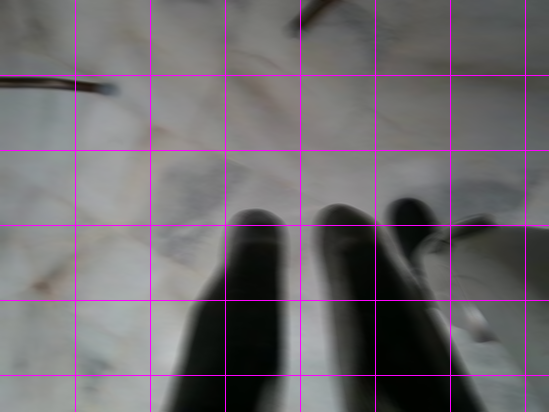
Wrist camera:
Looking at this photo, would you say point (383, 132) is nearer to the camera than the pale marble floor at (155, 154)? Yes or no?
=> yes
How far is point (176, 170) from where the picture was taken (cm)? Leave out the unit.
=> 74.9
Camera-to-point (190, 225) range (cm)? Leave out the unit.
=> 74.7
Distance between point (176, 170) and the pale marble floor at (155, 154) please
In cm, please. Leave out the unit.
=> 6.1
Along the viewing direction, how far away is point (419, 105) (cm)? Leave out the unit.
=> 62.1
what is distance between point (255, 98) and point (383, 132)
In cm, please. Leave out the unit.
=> 25.6
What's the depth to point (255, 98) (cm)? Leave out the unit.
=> 69.4
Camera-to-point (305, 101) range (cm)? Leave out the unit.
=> 66.9
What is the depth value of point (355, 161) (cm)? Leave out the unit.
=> 65.1
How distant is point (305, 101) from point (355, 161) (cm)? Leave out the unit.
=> 14.9
